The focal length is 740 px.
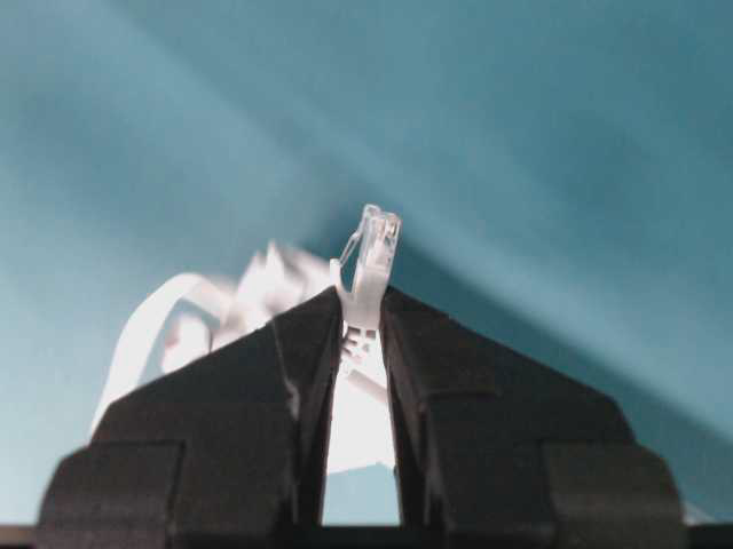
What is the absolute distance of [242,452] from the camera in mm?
76

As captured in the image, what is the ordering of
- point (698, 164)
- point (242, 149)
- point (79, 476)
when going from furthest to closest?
point (242, 149)
point (698, 164)
point (79, 476)

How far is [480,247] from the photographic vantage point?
0.746ft

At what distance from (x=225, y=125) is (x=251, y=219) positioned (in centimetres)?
3.2

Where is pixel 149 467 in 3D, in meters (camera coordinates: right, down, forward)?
(-0.021, 0.018, 0.073)

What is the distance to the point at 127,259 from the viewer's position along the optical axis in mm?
254

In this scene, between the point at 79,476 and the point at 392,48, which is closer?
the point at 79,476

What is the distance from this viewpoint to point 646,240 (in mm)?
218

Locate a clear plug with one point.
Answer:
[372, 256]

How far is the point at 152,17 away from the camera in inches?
9.85

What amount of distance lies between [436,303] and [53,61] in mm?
159

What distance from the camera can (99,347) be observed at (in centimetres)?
25.8

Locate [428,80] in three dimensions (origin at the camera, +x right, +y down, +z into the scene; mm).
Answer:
(21, -63, 229)

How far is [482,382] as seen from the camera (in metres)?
0.09

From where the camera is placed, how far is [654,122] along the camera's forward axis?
0.22m

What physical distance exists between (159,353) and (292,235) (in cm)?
6.1

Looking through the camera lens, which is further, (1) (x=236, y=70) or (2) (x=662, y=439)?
(1) (x=236, y=70)

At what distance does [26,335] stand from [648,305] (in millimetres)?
209
